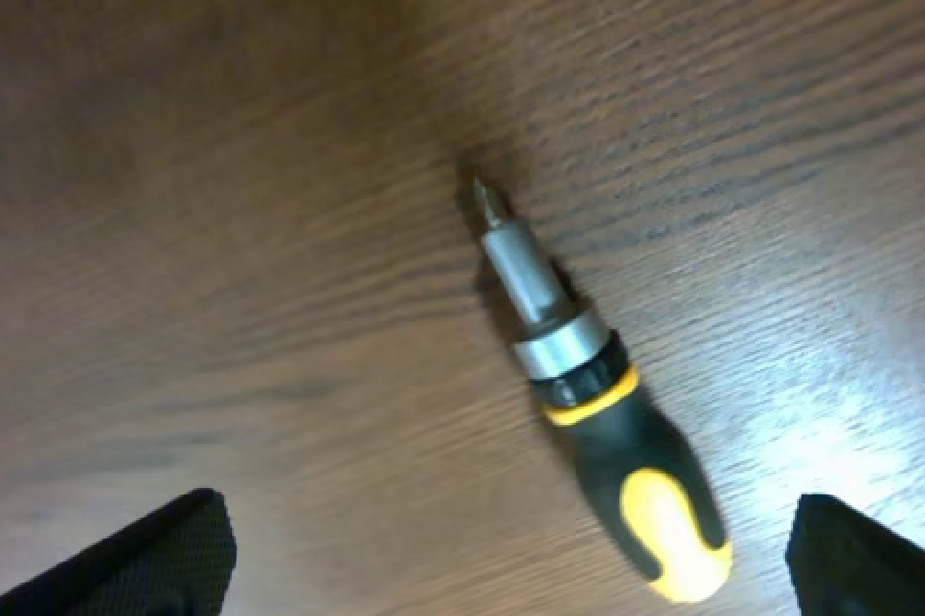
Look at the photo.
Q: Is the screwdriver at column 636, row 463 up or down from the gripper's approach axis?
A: down
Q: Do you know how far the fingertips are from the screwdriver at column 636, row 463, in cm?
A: about 6.2 centimeters
